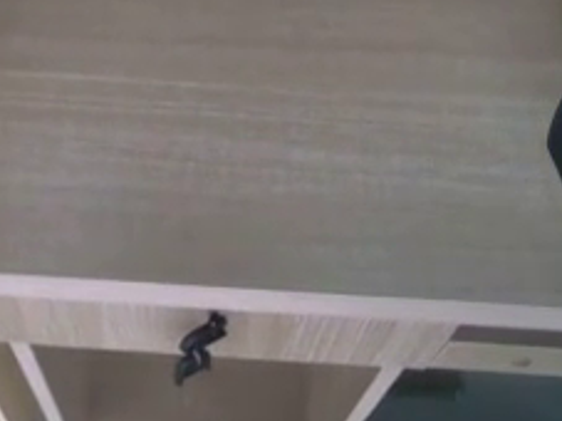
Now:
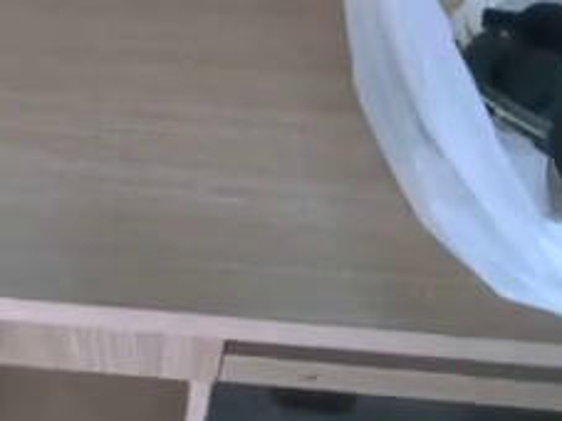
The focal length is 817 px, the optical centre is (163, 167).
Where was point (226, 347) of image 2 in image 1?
[456, 333]
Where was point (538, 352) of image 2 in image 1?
out of view
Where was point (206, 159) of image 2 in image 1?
[444, 148]
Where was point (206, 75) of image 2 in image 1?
[427, 63]
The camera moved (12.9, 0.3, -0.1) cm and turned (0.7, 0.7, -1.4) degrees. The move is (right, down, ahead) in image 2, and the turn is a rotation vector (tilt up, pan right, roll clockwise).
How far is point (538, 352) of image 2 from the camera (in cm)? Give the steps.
Match in image 1: out of view, so can't triangulate
Estimated depth ≈ 41.8 cm
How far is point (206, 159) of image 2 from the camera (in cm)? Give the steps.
Match in image 1: (444, 148)
Lens distortion: small
Without the rotation = (444, 148) rotated by (-0.7, -0.7, 1.4) degrees = (433, 165)
Disparity in x = 433 - 206 = 227 px
Pixels from centre = 433 - 163 = 270 px
Depth = (focal length × move right - pixels from centre × move ahead) / disparity = (817 × 12.9 - 270 × (-0.1)) / 227 = (10539.3 - (-27)) / 227 = 10566.3 / 227 = 46.5 cm
